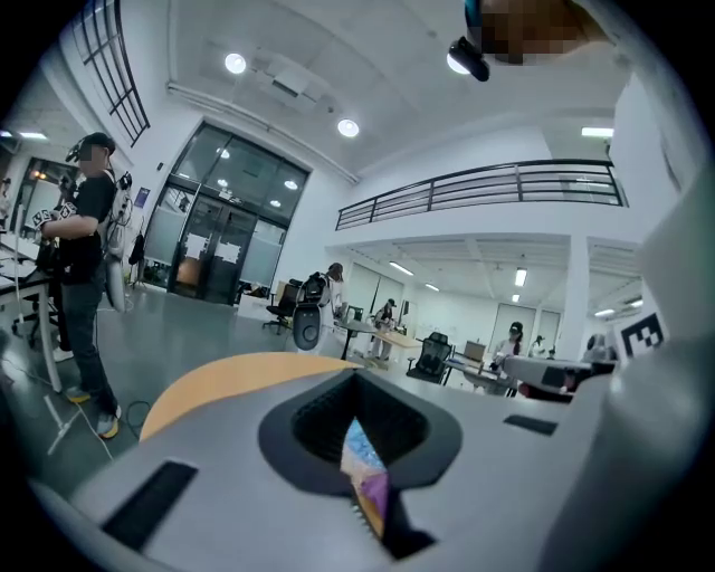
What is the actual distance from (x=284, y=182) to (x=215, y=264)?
289.4 centimetres

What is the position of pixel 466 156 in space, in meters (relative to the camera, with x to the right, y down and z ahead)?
(2.126, -2.432, 2.400)

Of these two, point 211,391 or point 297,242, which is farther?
point 297,242

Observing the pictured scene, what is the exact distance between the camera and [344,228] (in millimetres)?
4531

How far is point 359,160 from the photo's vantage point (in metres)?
4.369

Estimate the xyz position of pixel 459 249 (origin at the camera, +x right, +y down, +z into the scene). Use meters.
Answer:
(2.117, -0.706, 3.040)

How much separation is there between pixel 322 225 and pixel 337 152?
88.19 inches

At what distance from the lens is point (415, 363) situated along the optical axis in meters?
2.850

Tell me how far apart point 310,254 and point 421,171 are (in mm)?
3558

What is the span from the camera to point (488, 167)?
200.8 centimetres

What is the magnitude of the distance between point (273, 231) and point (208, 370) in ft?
14.883

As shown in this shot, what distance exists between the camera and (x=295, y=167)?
4.282 meters

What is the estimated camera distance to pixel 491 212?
1861 mm

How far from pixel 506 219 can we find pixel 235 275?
547.5cm

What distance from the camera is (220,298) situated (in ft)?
11.772

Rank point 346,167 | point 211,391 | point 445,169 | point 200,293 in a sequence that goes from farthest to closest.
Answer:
point 346,167, point 200,293, point 445,169, point 211,391

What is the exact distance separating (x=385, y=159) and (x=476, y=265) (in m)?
3.619

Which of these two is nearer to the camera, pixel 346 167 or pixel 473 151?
pixel 473 151

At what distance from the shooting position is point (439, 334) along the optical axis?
2.656 metres

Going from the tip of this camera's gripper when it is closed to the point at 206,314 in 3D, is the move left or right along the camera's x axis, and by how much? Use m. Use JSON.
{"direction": "left", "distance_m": 2.945}

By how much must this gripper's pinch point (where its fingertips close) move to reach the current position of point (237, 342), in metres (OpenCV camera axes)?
(-1.798, 0.833, 2.104)

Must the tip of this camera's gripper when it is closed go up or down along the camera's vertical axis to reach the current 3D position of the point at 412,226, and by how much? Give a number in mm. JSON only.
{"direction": "up", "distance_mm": 1103}

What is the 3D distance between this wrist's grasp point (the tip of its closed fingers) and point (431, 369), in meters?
3.007

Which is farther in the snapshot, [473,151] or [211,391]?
[473,151]

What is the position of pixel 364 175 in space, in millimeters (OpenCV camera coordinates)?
(329, -3453, 4804)

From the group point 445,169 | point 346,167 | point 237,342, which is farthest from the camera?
point 346,167

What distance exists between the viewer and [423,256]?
158.61 inches
